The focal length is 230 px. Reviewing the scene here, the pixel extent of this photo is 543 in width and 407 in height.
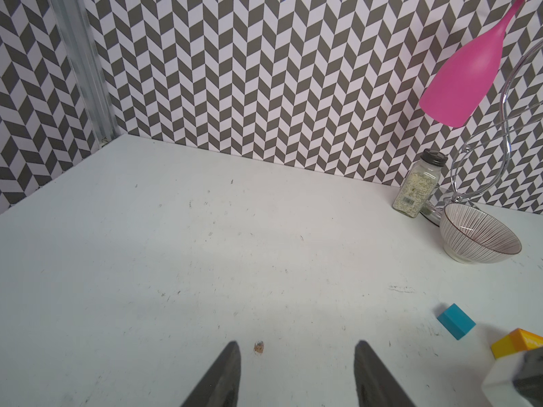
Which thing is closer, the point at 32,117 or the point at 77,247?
the point at 77,247

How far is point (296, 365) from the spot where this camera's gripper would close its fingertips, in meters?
0.147

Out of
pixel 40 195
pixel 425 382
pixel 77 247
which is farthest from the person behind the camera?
pixel 40 195

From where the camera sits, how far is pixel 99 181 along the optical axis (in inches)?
15.19

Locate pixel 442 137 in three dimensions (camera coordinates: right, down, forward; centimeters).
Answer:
(38.6, -13.9, 49.1)

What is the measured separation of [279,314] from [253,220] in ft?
0.499

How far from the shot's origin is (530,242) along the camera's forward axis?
0.428m

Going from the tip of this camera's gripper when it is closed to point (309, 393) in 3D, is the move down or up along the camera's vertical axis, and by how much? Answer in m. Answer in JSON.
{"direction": "down", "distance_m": 0.101}

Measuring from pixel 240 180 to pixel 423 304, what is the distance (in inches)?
13.68

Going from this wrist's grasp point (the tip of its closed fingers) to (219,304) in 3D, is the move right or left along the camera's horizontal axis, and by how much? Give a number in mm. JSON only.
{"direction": "left", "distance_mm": 64}

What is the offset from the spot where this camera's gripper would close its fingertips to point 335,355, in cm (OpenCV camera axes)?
(5.6, 8.7, 12.8)

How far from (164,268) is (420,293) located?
335 mm

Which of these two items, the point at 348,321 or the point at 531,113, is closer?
the point at 348,321

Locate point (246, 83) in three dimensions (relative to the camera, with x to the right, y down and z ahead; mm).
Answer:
(-43, -216, 470)

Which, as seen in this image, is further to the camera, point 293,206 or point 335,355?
point 293,206

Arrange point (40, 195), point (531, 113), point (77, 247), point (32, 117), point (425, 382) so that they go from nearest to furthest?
1. point (425, 382)
2. point (77, 247)
3. point (40, 195)
4. point (32, 117)
5. point (531, 113)

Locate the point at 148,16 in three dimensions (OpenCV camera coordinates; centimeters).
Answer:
(-20.4, -29.1, 43.5)

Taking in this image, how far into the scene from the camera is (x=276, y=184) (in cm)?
45.4

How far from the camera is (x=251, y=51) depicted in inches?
17.42

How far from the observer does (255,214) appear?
373 mm

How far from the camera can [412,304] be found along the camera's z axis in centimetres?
27.5

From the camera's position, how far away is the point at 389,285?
0.295 meters

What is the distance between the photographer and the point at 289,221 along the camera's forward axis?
0.371 meters

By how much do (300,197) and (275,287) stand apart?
0.197 metres

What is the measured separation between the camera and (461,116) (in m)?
0.346

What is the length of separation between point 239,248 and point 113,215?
7.00 inches

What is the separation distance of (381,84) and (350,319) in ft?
1.371
